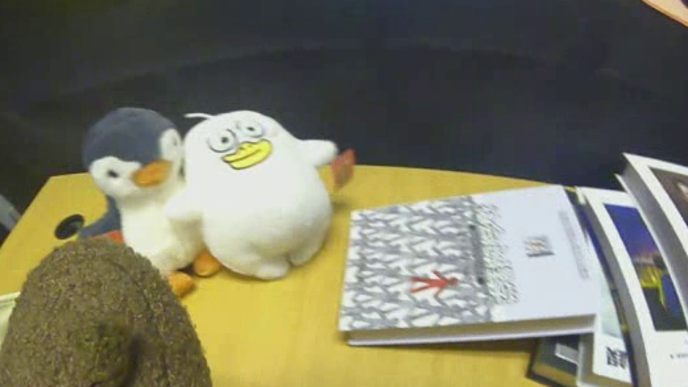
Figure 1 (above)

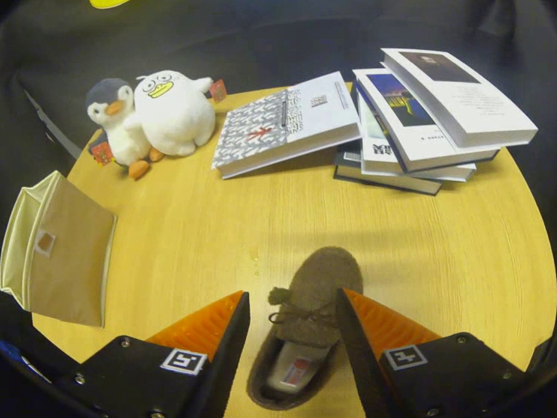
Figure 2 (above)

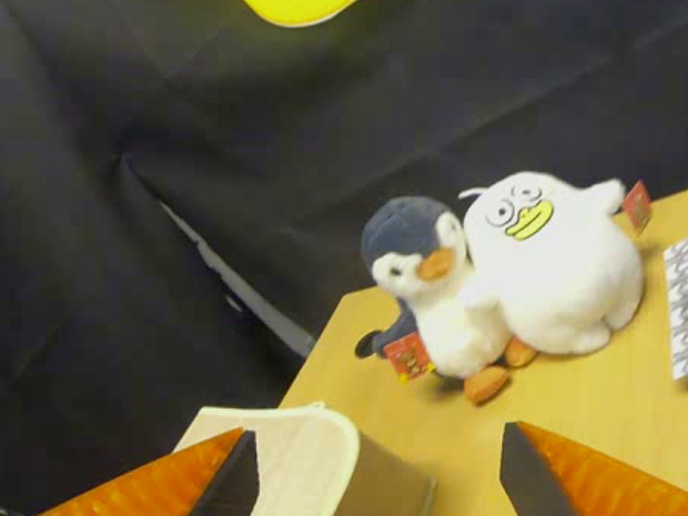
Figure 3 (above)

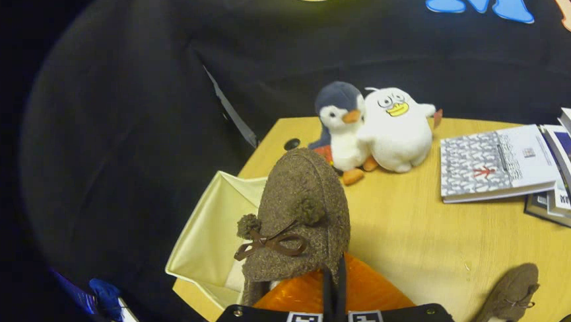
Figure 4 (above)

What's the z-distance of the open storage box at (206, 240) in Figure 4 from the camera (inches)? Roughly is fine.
16 inches
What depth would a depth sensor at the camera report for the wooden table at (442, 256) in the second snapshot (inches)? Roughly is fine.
11 inches
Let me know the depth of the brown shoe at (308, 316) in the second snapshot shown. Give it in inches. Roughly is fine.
9 inches
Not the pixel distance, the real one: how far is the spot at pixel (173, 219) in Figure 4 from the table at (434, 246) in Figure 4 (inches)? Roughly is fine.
40 inches
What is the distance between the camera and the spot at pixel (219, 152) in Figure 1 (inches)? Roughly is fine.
17 inches
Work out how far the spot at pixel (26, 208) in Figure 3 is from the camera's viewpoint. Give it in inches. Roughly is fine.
36 inches
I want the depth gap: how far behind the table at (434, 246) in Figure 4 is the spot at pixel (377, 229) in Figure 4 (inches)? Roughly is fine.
4 inches
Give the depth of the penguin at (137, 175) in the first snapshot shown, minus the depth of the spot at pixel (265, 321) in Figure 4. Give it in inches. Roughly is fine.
12 inches
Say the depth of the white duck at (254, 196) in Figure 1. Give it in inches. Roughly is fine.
17 inches
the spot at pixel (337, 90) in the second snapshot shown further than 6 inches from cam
yes
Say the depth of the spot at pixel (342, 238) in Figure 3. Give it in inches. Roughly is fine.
36 inches
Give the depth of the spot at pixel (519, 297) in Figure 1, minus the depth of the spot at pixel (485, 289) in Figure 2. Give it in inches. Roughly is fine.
5 inches
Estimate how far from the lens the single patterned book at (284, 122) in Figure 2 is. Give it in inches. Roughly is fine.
14 inches
